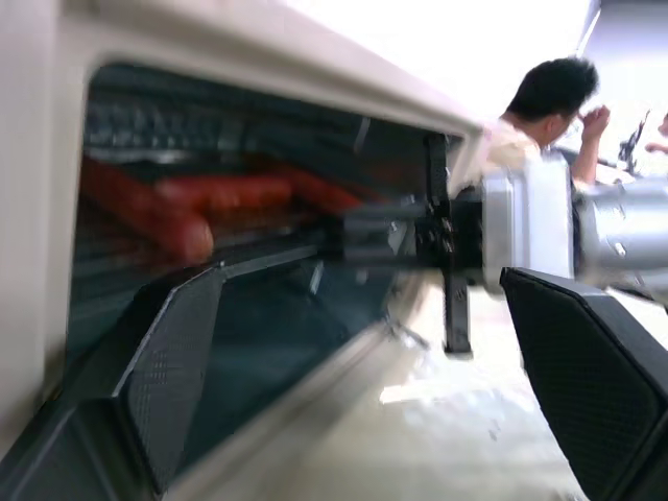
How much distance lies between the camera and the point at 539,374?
8.4cm

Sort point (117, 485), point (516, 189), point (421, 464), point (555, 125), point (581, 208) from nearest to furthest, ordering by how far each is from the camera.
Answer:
point (117, 485)
point (516, 189)
point (581, 208)
point (421, 464)
point (555, 125)

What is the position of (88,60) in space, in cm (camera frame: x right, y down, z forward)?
(-4.3, -3.4, 7.1)

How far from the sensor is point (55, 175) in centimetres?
7.0

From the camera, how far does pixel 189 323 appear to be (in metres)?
0.08

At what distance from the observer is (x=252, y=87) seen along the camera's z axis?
106mm

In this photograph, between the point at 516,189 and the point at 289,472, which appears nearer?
the point at 516,189

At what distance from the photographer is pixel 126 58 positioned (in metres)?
0.08

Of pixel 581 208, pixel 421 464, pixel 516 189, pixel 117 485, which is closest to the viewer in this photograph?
pixel 117 485

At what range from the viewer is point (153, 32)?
7.8 cm

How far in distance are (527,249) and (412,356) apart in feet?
0.79

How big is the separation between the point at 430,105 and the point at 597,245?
0.10 m

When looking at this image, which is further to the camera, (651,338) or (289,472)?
(289,472)

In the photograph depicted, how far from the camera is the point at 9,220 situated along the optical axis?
0.07 meters

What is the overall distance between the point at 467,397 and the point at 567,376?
287 millimetres

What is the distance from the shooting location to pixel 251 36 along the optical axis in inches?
3.52

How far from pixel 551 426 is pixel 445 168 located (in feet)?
0.48

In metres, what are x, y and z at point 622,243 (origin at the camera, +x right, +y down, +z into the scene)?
(0.130, -0.004, 0.183)

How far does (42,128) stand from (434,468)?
28.0 cm

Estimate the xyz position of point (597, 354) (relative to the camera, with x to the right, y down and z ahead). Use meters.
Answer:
(0.043, 0.017, 0.067)

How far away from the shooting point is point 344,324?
0.35 metres

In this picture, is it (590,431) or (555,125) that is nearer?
(590,431)

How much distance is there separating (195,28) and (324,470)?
0.761 feet
